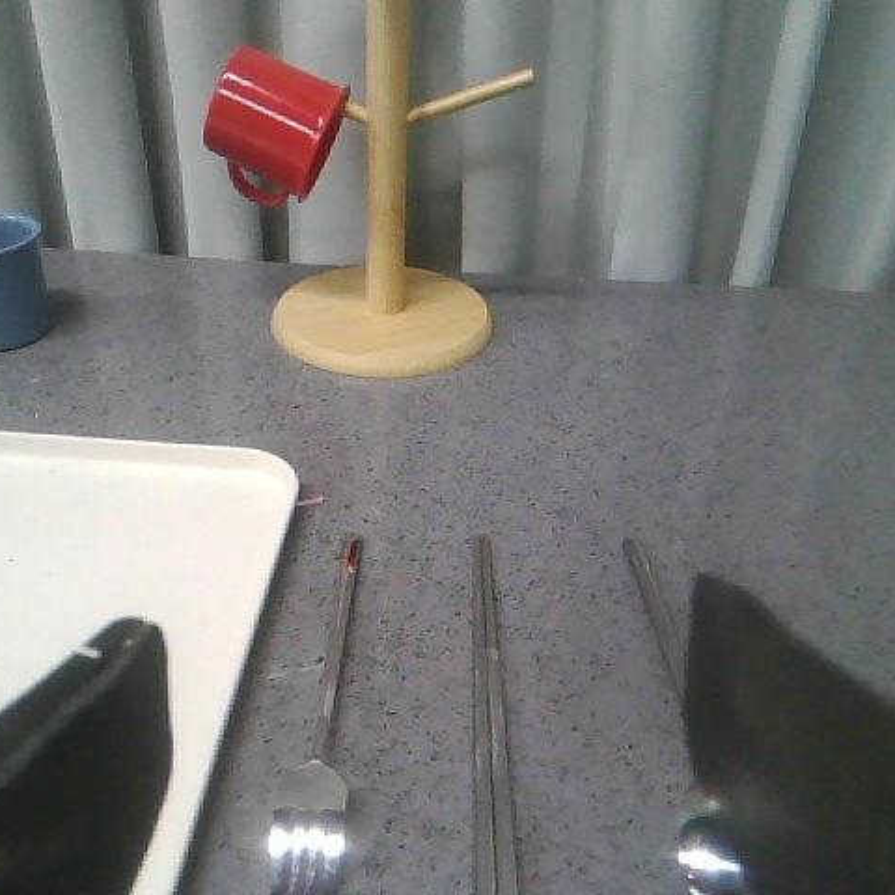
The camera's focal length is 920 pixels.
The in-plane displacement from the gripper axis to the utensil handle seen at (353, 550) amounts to 3.4 cm to the left and 13.3 cm down.
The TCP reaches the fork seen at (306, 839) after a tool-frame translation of 4.0 cm to the left, 16.5 cm down and 14.0 cm forward.
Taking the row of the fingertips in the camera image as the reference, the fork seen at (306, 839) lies below it.
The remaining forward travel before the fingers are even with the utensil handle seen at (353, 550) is 28.1 cm.
